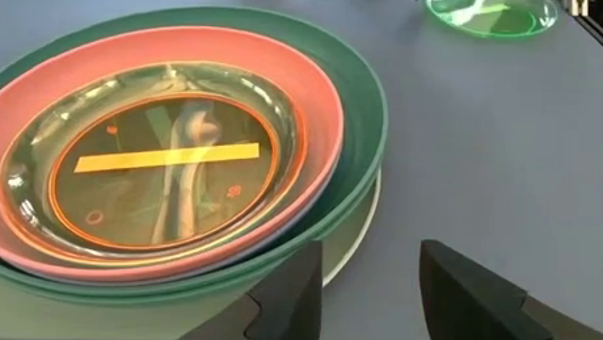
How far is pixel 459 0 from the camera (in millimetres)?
495

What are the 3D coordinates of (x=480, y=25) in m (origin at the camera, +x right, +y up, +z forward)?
(0.195, 0.157, 0.452)

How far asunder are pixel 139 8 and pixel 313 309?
47.5 cm

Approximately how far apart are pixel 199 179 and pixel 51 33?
310 mm

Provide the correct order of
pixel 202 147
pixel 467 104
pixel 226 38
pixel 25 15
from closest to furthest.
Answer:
1. pixel 202 147
2. pixel 226 38
3. pixel 467 104
4. pixel 25 15

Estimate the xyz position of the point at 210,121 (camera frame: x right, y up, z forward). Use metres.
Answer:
(-0.055, 0.029, 0.265)

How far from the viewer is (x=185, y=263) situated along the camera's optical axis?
17.9 centimetres

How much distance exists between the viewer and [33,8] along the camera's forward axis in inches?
18.65

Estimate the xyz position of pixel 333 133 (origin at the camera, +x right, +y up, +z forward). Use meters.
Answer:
(0.018, 0.020, 0.229)

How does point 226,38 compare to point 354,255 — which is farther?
point 226,38

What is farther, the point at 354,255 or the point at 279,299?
the point at 354,255

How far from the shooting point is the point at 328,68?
0.956ft

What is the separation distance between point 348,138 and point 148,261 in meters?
0.125

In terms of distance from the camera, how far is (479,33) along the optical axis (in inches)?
17.30

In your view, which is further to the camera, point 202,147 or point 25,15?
point 25,15

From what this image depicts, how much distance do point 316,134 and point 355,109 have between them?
0.039 meters

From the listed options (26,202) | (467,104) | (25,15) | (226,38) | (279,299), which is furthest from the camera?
(25,15)

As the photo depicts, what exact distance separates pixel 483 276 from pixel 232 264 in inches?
5.04

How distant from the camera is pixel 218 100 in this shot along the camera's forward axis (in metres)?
0.274

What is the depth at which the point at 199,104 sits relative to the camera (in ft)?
0.896

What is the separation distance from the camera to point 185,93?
0.907 feet

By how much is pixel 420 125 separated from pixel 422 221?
0.319 feet

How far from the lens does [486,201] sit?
0.275 m
